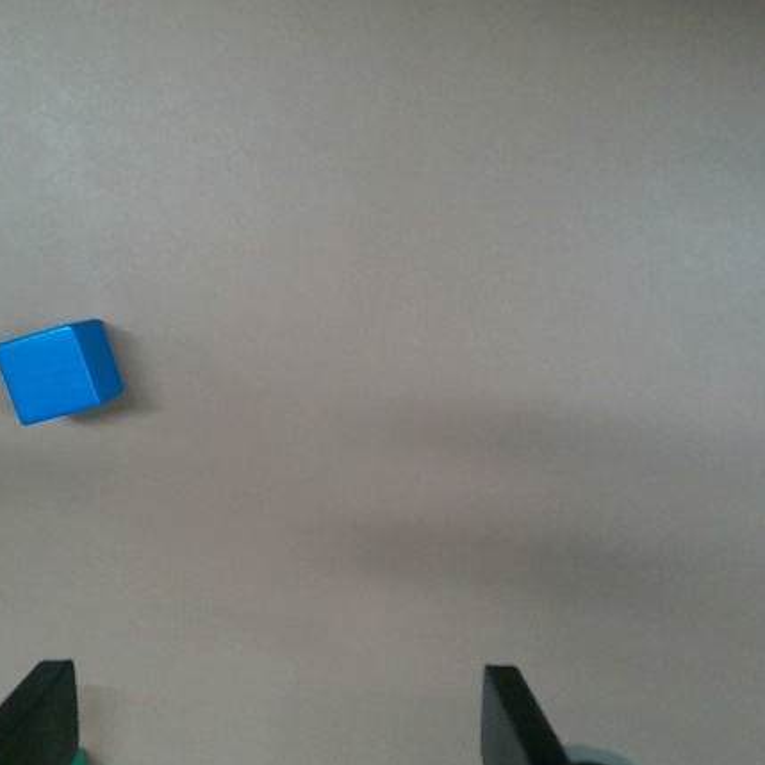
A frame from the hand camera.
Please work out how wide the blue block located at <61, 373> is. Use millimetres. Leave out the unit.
61
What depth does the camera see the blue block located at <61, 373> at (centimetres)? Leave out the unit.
39.5
